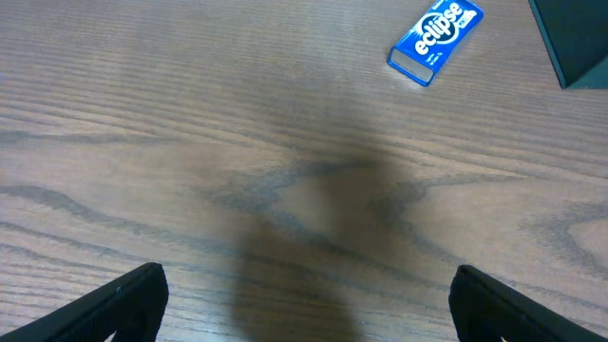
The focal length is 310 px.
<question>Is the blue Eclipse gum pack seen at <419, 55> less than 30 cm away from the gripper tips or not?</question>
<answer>yep</answer>
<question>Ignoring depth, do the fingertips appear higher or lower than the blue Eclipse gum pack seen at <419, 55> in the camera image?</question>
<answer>lower</answer>
